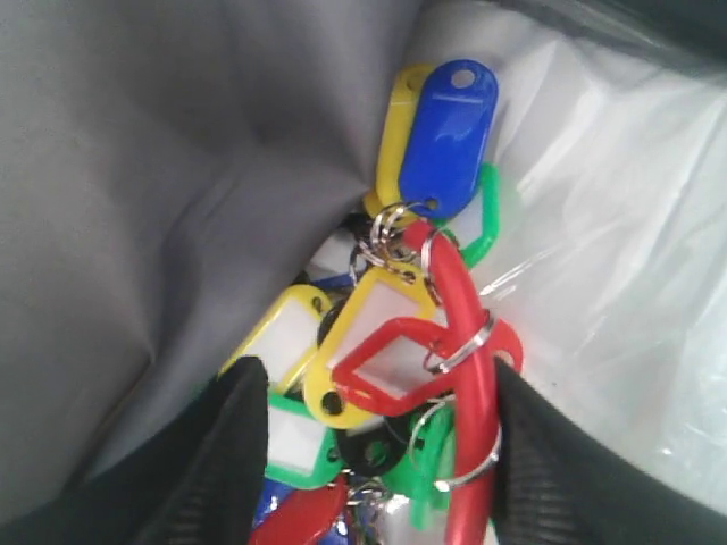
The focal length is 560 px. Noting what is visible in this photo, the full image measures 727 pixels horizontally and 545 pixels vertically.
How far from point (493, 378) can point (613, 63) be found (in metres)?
0.11

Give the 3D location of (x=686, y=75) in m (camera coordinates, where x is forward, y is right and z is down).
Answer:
(0.159, 0.092, -0.049)

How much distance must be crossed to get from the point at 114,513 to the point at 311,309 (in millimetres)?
99

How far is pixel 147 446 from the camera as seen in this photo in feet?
0.27

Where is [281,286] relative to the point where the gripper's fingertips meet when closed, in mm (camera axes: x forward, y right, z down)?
(46, -25, -20)

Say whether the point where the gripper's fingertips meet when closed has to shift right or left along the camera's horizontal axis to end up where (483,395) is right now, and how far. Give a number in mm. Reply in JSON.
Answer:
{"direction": "right", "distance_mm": 20}

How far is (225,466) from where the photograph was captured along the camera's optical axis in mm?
89

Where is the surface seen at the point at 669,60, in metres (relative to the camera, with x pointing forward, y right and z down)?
(0.160, 0.087, -0.053)

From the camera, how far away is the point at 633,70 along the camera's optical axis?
165 mm

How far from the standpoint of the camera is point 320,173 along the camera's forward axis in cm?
16.1

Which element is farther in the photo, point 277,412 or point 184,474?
point 277,412

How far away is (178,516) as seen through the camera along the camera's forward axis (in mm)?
67

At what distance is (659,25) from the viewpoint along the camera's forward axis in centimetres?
15.4

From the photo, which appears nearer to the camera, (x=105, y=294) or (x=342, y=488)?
(x=342, y=488)

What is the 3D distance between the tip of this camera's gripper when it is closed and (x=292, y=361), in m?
0.05

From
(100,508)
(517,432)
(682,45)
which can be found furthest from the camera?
(682,45)

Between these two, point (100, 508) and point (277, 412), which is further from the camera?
point (277, 412)

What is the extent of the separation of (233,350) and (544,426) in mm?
106

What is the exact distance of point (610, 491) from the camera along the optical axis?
70 mm

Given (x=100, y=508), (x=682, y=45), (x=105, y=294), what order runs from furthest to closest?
(x=105, y=294), (x=682, y=45), (x=100, y=508)

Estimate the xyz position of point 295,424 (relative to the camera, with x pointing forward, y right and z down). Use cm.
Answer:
(15.8, -1.8, 5.0)

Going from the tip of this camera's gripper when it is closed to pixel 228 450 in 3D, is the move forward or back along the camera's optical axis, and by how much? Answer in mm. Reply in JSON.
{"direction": "back", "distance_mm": 30}

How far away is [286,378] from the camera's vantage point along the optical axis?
6.33 inches

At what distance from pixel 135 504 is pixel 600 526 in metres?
0.05

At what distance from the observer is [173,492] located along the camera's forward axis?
0.07 m

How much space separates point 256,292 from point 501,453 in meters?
0.09

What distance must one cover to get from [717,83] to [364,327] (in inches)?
4.63
